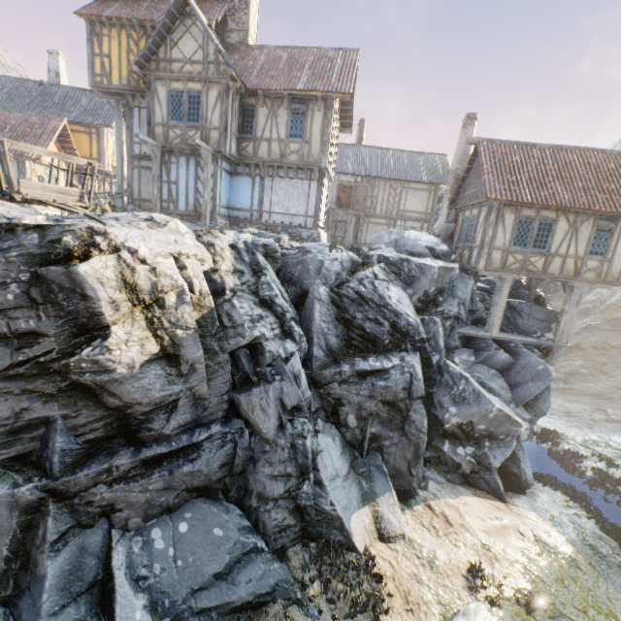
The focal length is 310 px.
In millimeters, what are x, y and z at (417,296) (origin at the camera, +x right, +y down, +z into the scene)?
(4497, -590, 13023)

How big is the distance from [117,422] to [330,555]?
6.00 meters

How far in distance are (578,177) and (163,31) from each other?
19.4m

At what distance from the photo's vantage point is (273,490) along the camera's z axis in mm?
7461

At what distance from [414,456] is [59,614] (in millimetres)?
9307

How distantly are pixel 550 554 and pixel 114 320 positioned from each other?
14.5 meters

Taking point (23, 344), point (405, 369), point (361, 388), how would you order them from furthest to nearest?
point (405, 369) > point (361, 388) > point (23, 344)

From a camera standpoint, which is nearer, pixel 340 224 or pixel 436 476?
pixel 436 476

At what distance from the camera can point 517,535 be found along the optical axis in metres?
10.4

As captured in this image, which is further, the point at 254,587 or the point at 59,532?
the point at 254,587

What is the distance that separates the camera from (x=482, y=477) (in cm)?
1236

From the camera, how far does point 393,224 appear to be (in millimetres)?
25453

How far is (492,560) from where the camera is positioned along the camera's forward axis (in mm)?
9125

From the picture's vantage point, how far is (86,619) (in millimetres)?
5734

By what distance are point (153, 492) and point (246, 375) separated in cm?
308

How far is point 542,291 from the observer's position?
3709 centimetres

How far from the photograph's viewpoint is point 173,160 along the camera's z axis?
15188mm

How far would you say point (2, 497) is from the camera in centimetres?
526

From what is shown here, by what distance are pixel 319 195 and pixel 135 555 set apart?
1513 cm

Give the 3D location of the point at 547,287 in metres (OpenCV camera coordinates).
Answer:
(28.34, -2.72, 37.09)

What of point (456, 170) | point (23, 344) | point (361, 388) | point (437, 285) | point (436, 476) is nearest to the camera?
point (23, 344)

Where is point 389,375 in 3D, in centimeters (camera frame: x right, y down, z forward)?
(255, 212, 1003)

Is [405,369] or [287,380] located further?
[405,369]
